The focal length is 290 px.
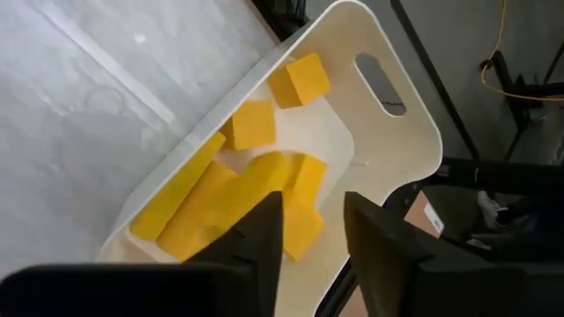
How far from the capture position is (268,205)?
0.09m

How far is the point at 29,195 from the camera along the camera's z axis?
0.16 metres

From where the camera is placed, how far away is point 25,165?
156mm

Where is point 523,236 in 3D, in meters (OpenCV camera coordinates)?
(1.328, 0.428, 1.561)

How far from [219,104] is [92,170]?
8.7 centimetres

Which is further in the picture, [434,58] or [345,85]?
[434,58]

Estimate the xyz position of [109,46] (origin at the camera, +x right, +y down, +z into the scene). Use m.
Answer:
(-0.103, -0.068, 0.172)

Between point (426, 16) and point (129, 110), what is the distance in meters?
1.79

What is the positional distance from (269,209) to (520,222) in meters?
2.20

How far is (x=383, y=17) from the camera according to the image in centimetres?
139.4

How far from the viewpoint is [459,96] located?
1.75m

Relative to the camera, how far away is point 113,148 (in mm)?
177

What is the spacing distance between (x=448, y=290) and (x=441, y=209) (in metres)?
1.97

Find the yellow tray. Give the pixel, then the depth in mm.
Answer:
[414,114], 204 mm

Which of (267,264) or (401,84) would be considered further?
(401,84)

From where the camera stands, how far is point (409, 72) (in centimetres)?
150.9

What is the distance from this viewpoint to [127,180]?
0.18 metres

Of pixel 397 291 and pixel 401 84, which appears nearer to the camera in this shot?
pixel 397 291
